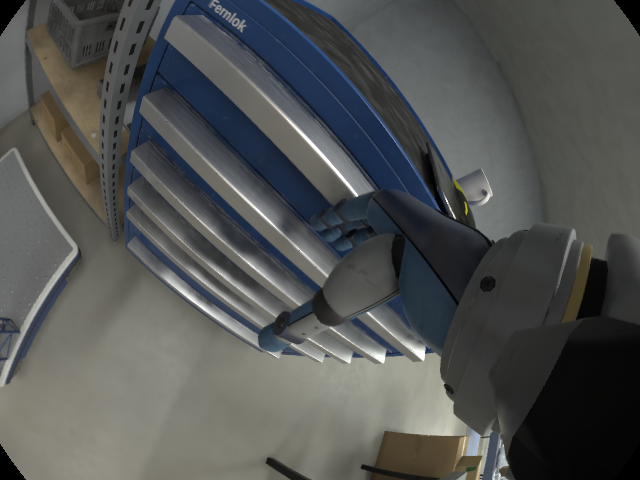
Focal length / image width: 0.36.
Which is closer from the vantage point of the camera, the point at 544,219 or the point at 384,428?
the point at 384,428

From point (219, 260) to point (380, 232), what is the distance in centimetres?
32.8

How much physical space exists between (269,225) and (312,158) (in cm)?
9.2

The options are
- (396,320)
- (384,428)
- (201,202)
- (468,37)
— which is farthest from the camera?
(468,37)

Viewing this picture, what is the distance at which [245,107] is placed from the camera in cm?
14.3

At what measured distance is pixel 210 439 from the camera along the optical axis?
2.072ft

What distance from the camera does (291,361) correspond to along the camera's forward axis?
108.4cm

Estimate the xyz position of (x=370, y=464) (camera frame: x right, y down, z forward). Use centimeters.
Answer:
(38.8, 172.5, 112.0)

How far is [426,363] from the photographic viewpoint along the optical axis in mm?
2187

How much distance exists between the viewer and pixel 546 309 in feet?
0.084

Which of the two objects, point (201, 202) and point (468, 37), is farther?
point (468, 37)

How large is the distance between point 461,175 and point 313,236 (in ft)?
21.636

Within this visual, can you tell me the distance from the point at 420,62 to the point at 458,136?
206.1 cm

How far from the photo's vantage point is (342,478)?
36.48 inches

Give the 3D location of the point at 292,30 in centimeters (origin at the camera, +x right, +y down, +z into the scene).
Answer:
(-2.0, -15.6, 11.9)

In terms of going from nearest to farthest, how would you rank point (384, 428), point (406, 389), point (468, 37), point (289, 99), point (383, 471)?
1. point (289, 99)
2. point (383, 471)
3. point (384, 428)
4. point (406, 389)
5. point (468, 37)

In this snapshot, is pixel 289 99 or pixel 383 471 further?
pixel 383 471

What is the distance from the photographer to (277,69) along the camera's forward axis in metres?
0.145

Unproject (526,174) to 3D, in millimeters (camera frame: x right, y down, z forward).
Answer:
(5790, -1837, 4370)

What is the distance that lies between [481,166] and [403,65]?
10.826 ft

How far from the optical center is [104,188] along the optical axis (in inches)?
15.60

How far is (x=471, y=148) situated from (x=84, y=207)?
22.142 ft

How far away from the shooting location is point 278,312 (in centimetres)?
40.8
